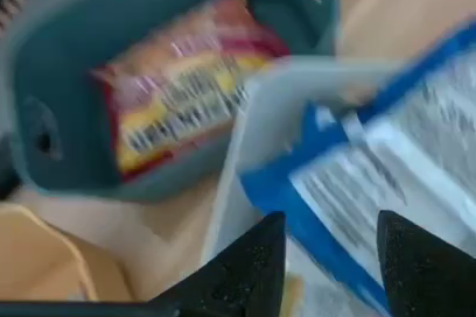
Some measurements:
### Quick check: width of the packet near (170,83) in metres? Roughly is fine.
0.13 m.

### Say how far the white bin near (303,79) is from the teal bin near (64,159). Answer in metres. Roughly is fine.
0.16 m.

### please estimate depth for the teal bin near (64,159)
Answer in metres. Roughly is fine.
0.24 m.

